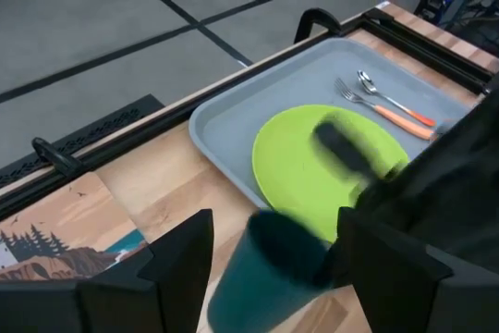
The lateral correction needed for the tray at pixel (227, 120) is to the left.
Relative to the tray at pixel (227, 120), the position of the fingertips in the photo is lower.
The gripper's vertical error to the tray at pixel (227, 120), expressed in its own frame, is 4.1 cm down.
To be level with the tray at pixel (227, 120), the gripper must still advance 41.0 cm.
